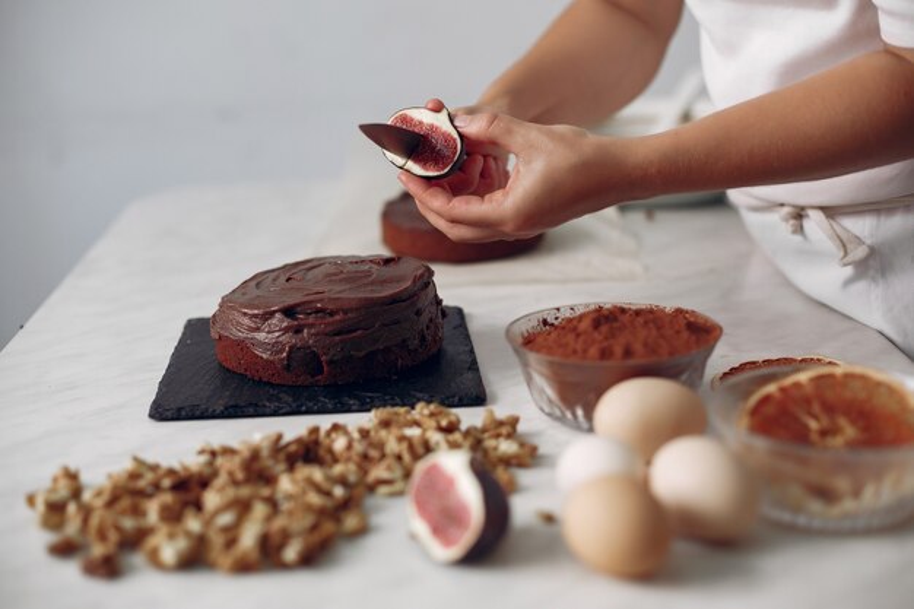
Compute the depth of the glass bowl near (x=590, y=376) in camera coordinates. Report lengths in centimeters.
roughly 91.6 cm
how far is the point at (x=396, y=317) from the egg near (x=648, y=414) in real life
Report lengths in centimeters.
roughly 20.8 cm
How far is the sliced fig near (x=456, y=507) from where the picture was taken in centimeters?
roughly 81.5 cm
